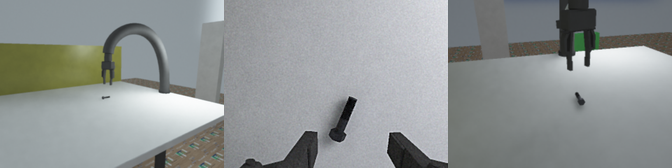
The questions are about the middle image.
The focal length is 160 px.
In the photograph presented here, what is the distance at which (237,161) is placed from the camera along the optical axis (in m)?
0.222

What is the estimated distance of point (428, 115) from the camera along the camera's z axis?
0.672 feet

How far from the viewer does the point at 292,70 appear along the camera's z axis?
203 millimetres

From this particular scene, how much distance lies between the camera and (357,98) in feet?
0.672

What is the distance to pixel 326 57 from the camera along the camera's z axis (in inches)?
7.89

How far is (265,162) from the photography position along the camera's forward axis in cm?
22.0

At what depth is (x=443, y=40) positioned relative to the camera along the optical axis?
7.58 inches

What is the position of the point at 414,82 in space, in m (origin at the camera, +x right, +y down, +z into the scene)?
(0.106, -0.003, 0.200)

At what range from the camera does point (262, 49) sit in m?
0.201

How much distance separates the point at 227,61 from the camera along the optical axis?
0.204 meters

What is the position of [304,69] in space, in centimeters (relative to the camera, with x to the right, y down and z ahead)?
(-4.0, -1.9, 20.3)
